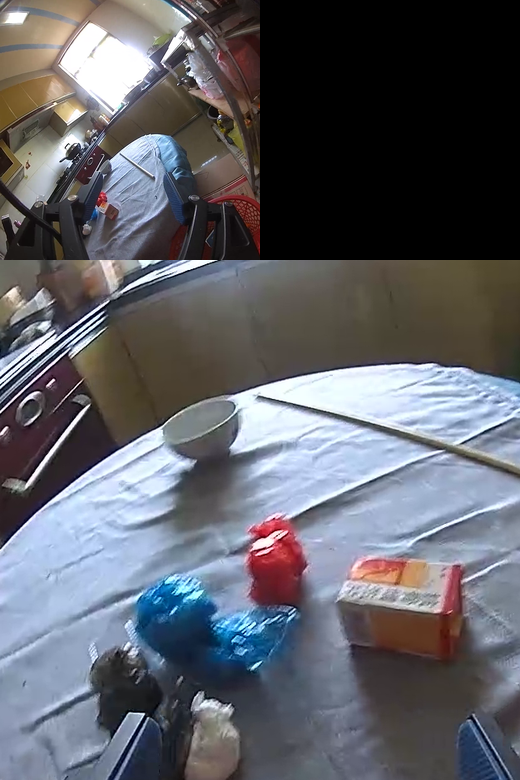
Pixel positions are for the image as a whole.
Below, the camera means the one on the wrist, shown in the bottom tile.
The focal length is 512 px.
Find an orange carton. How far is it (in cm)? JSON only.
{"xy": [402, 605], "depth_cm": 34.3}
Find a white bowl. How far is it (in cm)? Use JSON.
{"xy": [203, 427], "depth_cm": 67.2}
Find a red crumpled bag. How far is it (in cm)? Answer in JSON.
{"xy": [273, 560], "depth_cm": 41.4}
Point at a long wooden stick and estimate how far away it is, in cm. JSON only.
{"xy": [430, 442], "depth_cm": 55.9}
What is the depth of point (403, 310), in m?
1.427
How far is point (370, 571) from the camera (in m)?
0.373
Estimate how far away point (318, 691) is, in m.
0.368
